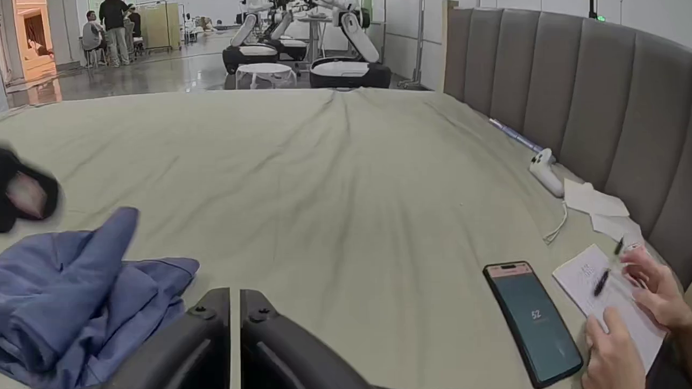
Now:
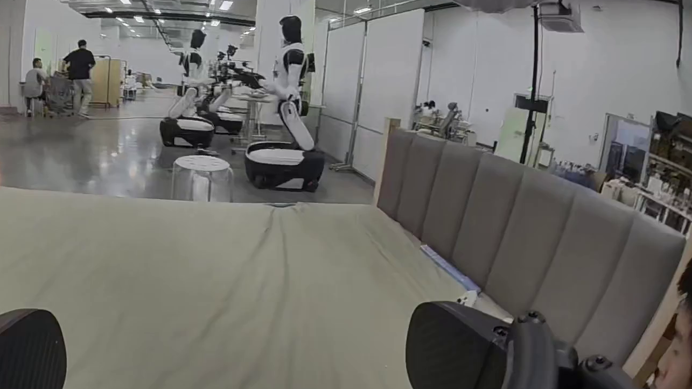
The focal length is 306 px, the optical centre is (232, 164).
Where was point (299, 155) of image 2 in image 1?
[364, 66]
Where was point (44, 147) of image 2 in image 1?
[108, 88]
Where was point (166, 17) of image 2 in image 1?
out of view
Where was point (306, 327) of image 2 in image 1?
[369, 166]
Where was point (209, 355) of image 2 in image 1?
[262, 184]
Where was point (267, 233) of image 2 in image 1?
[328, 104]
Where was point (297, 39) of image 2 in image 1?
out of view
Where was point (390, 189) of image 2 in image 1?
[454, 71]
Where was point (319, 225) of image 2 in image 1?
[382, 102]
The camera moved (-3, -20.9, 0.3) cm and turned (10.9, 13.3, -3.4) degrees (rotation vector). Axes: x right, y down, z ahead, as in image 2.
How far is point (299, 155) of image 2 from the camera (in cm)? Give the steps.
Same point in image 1: (364, 66)
Lens distortion: too large to triangulate
Estimated depth ≈ 271.7 cm
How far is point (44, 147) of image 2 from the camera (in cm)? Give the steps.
Same point in image 1: (108, 88)
Lens distortion: too large to triangulate
Estimated depth ≈ 373.6 cm
